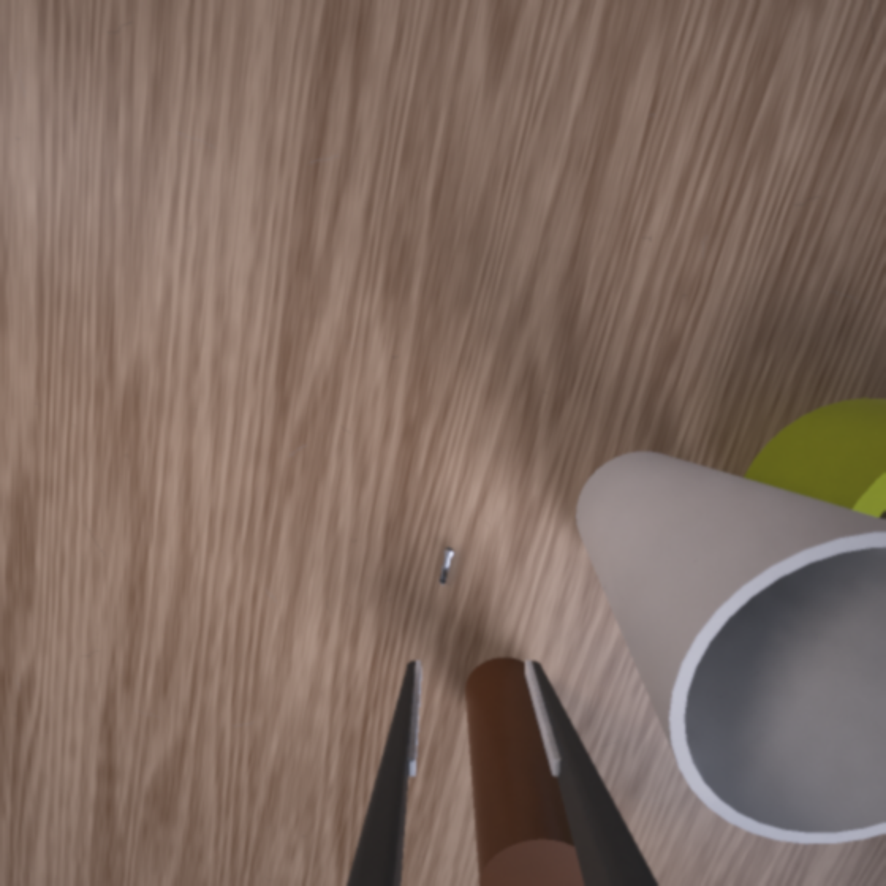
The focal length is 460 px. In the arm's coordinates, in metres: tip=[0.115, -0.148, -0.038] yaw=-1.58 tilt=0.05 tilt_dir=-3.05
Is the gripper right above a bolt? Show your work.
Bolt: at (446, 562)
Going straight down, the gripper lands at: (462, 566)
Error right in the picture ≈ -0.007 m
Error up in the picture ≈ 0.004 m
Picture right, in the arm's axes = (cos(yaw), sin(yaw)) = (cos(-1.58), sin(-1.58)) = (-0.009, -1.000)
Picture up, in the arm's axes = (-sin(yaw), cos(yaw)) = (1.000, -0.009)
Move = error right × picture right + error up × picture up = -0.007 × (-0.009, -1.000) + 0.004 × (1.000, -0.009) = (0.004, 0.007) m
Target = tip + move = (0.115, -0.148) + (0.004, 0.007) = (0.119, -0.141) m
Length of the move = √(0.004² + 0.007²) = 0.008 m
Lined up (within 0.02 m)? 0.008 < 0.02, so yes
